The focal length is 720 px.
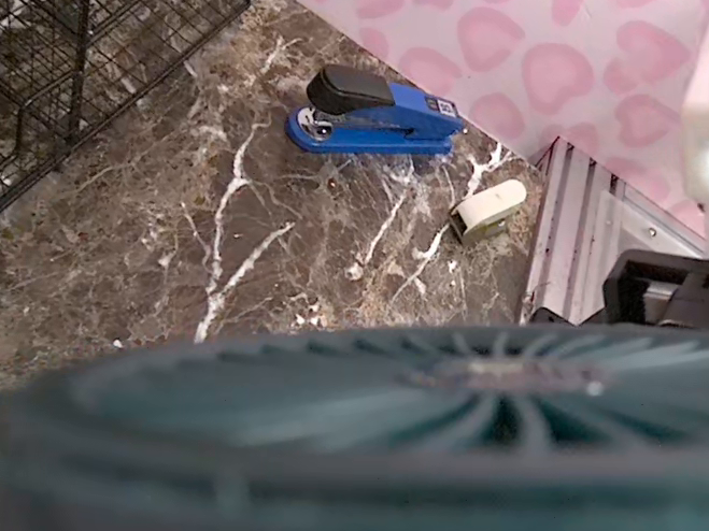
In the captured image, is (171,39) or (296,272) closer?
(296,272)

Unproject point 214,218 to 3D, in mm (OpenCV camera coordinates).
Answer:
(-93, -26, 558)

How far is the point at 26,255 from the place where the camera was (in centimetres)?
49.5

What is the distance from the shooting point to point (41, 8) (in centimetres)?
59.1

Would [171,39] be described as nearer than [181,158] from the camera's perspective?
No

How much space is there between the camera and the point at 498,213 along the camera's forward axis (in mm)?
618

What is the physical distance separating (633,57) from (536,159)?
0.146m

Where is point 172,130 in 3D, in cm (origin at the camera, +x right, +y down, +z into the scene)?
(-12.3, -8.4, 58.4)

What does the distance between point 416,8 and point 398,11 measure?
1.9 centimetres

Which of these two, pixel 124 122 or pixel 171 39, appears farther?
pixel 171 39

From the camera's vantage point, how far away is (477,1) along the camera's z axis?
2.353 ft

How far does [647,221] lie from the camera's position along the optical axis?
2.464 ft

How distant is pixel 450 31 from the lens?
0.745m

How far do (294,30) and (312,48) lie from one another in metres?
0.020

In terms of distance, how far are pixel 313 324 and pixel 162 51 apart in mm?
228

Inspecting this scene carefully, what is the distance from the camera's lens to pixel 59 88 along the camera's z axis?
56.5cm

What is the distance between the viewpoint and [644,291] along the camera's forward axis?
194mm

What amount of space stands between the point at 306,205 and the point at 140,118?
12.3 centimetres

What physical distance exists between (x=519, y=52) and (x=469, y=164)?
0.124 m

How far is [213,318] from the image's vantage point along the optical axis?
0.514 meters

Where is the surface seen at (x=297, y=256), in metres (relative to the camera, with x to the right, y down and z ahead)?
(-0.038, -0.003, 0.566)
